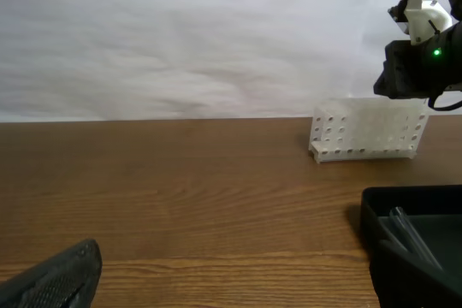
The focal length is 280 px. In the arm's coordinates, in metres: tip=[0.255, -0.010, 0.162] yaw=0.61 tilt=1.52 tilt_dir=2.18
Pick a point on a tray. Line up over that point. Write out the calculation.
Tray: at (445, 226)
Going straight down, the gripper lands: below the image
Offset right in the image: about 0.251 m
Offset up in the image: about 0.204 m
Image right, in the arm's axes = (cos(yaw), sin(yaw)) = (cos(0.61), sin(0.61)) = (0.820, 0.573)
Image up, in the arm's axes = (-sin(yaw), cos(yaw)) = (-0.573, 0.820)
Move = offset right * image right + offset up * image up = 0.251 * (0.820, 0.573) + 0.204 * (-0.573, 0.820) = (0.089, 0.311) m
Goal = tip + move = (0.255, -0.010) + (0.089, 0.311) = (0.344, 0.301) m
Distance to move = sqrt(0.089^2 + 0.311^2) = 0.323 m
Lined up before the move (within 0.02 m)? 0.323 >= 0.02, so no
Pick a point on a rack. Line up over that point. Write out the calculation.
Rack: at (368, 131)
Going straight down, the gripper lands: below the image
Offset right in the image: about 0.197 m
Offset up in the image: about 0.357 m
Image right, in the arm's axes = (cos(yaw), sin(yaw)) = (cos(0.61), sin(0.61)) = (0.820, 0.573)
Image up, in the arm's axes = (-sin(yaw), cos(yaw)) = (-0.573, 0.820)
Move = offset right * image right + offset up * image up = 0.197 * (0.820, 0.573) + 0.357 * (-0.573, 0.820) = (-0.043, 0.406) m
Goal = tip + move = (0.255, -0.010) + (-0.043, 0.406) = (0.212, 0.396) m
Distance to move = sqrt((-0.043)^2 + 0.406^2) = 0.408 m
Lined up before the move (within 0.02 m)? 0.408 >= 0.02, so no
